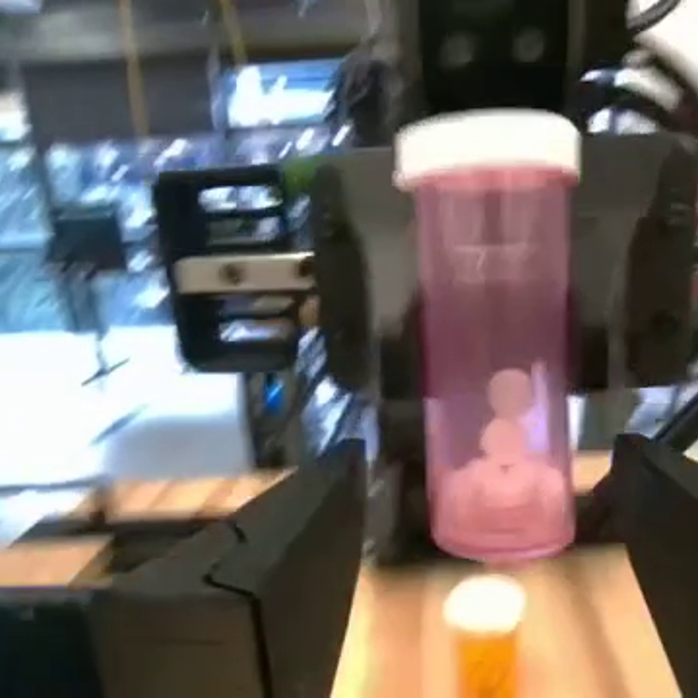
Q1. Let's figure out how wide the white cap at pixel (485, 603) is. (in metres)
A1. About 0.049 metres

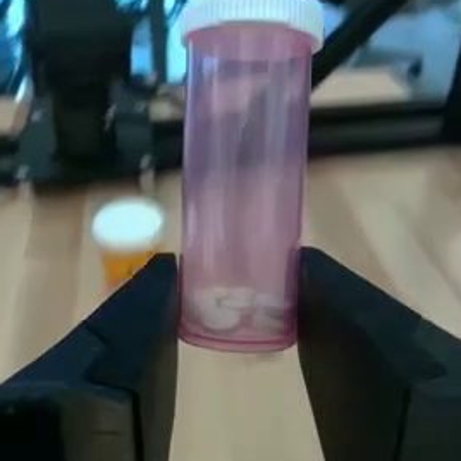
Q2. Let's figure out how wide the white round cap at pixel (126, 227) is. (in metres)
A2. About 0.045 metres

